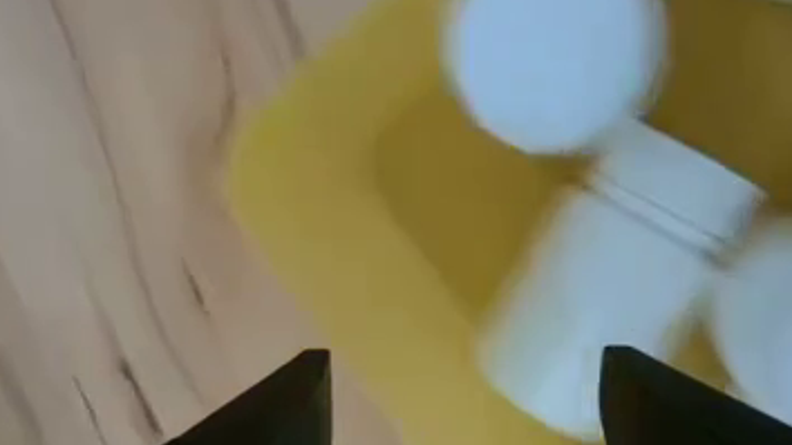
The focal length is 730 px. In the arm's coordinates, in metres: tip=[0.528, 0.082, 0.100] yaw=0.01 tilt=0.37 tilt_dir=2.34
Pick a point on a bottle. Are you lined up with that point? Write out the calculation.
Bottle: pixel (609, 289)
Spot straight below the gripper: (521, 315)
Error right in the image: about 0.020 m
Error up in the image: about 0.007 m
Image right, in the arm's axes = (cos(yaw), sin(yaw)) = (cos(0.01), sin(0.01)) = (1.000, 0.010)
Image up, in the arm's axes = (-sin(yaw), cos(yaw)) = (-0.010, 1.000)
Move = error right * image right + error up * image up = 0.020 * (1.000, 0.010) + 0.007 * (-0.010, 1.000) = (0.020, 0.007) m
Goal = tip + move = (0.528, 0.082) + (0.020, 0.007) = (0.548, 0.089) m
Distance to move = sqrt(0.020^2 + 0.007^2) = 0.021 m
Lined up (within 0.02 m)? 0.021 >= 0.02, so no
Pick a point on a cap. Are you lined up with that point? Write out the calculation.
Cap: pixel (553, 50)
Spot straight below the gripper: (521, 315)
Error right in the image: about 0.010 m
Error up in the image: about 0.053 m
Image right, in the arm's axes = (cos(yaw), sin(yaw)) = (cos(0.01), sin(0.01)) = (1.000, 0.010)
Image up, in the arm's axes = (-sin(yaw), cos(yaw)) = (-0.010, 1.000)
Move = error right * image right + error up * image up = 0.010 * (1.000, 0.010) + 0.053 * (-0.010, 1.000) = (0.009, 0.053) m
Goal = tip + move = (0.528, 0.082) + (0.009, 0.053) = (0.537, 0.135) m
Distance to move = sqrt(0.009^2 + 0.053^2) = 0.054 m
Lined up (within 0.02 m)? 0.054 >= 0.02, so no
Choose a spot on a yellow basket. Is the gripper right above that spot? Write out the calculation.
Yellow basket: pixel (390, 206)
Spot straight below the gripper: (521, 315)
Error right in the image: about -0.042 m
Error up in the image: about 0.024 m
Image right, in the arm's axes = (cos(yaw), sin(yaw)) = (cos(0.01), sin(0.01)) = (1.000, 0.010)
Image up, in the arm's axes = (-sin(yaw), cos(yaw)) = (-0.010, 1.000)
Move = error right * image right + error up * image up = -0.042 * (1.000, 0.010) + 0.024 * (-0.010, 1.000) = (-0.042, 0.024) m
Goal = tip + move = (0.528, 0.082) + (-0.042, 0.024) = (0.486, 0.106) m
Distance to move = sqrt((-0.042)^2 + 0.024^2) = 0.048 m
Lined up (within 0.02 m)? 0.048 >= 0.02, so no
